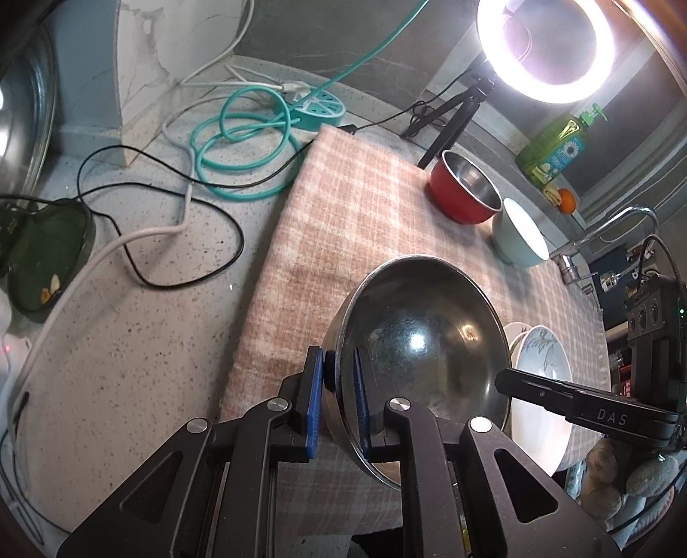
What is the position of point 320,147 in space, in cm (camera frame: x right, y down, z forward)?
(-2.2, -15.9, 27.6)

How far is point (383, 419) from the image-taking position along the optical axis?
0.074 metres

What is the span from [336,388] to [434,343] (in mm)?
99

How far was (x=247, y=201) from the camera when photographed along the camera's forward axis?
0.254 meters

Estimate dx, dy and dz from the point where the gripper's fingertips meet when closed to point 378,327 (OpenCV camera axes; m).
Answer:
(0.025, -0.008, 0.032)

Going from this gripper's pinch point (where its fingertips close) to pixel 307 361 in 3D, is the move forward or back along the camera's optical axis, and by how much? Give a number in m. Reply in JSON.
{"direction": "back", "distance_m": 0.023}

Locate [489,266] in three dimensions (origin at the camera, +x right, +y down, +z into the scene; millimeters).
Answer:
(205, -25, 318)

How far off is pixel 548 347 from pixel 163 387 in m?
0.403

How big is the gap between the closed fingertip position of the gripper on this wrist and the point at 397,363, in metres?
0.052

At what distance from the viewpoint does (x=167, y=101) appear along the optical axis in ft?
0.741

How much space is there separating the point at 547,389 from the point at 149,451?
28.6cm

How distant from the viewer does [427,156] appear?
39.1 cm

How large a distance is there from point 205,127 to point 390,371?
36.3 cm

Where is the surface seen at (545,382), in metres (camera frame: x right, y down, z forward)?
(0.140, 0.066, 0.129)

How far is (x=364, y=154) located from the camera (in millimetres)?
313

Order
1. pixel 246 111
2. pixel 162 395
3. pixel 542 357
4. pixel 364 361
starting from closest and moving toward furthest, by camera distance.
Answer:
pixel 364 361 → pixel 162 395 → pixel 542 357 → pixel 246 111

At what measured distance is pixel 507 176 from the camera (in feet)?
1.547

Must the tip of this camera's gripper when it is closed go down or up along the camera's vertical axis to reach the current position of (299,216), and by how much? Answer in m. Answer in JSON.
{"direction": "up", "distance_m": 0.095}

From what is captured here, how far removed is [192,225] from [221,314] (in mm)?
95

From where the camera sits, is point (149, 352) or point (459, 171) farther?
point (459, 171)

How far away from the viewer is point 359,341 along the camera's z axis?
15.2cm

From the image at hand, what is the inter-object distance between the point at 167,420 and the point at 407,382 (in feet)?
0.587

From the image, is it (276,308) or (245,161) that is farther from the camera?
(245,161)

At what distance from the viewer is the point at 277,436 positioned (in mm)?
69

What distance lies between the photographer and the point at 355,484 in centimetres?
15.7

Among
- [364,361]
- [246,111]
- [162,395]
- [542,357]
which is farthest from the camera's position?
[246,111]
